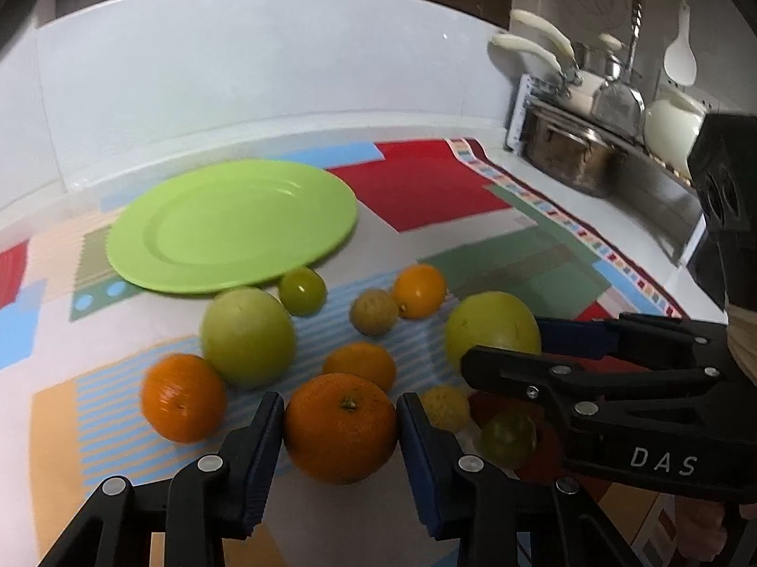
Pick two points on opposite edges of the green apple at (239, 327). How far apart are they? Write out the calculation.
True span ~ 4.9 cm
Endpoints: (214, 299), (282, 375)
Apparent span = sqrt((282 - 214)**2 + (375 - 299)**2) = 102 px
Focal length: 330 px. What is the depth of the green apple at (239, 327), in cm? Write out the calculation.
Distance from the camera = focal length * true span / apparent span = 330 * 4.9 / 102 = 15.9 cm
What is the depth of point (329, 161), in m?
0.373
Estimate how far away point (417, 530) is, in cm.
11.9
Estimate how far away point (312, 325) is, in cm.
19.9
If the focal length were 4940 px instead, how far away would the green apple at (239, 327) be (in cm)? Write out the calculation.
Distance from the camera = focal length * true span / apparent span = 4940 * 4.9 / 102 = 237.3 cm
